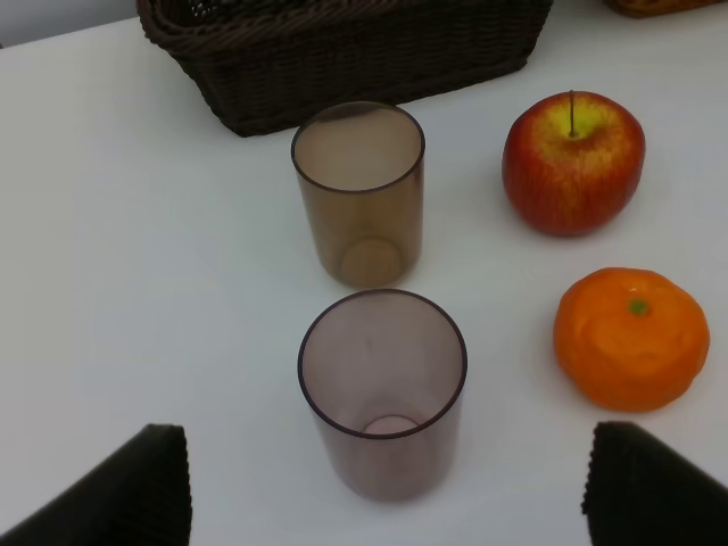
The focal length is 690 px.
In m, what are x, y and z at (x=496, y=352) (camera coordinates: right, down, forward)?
(0.075, 0.044, 0.411)

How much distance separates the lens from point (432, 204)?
18.89 inches

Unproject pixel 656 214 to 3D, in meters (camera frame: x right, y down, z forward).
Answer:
(0.193, -0.042, 0.469)

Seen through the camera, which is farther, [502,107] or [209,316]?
[502,107]

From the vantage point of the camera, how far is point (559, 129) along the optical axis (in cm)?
41.0

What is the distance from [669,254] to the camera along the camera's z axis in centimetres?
45.0

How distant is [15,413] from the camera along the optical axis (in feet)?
1.255

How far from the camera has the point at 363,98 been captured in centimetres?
52.4

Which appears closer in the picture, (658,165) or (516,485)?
(516,485)

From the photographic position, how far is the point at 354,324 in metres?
0.327

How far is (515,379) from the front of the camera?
0.401 m

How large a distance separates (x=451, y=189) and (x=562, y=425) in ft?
0.605

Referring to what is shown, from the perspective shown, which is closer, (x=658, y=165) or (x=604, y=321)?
(x=604, y=321)

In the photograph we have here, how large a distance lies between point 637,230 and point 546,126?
0.345ft

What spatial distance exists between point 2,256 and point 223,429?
19.5 centimetres

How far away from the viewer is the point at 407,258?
1.392ft

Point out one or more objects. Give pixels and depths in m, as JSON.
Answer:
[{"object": "apple", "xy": [573, 166], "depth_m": 0.405}]

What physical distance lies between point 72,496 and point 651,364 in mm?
316
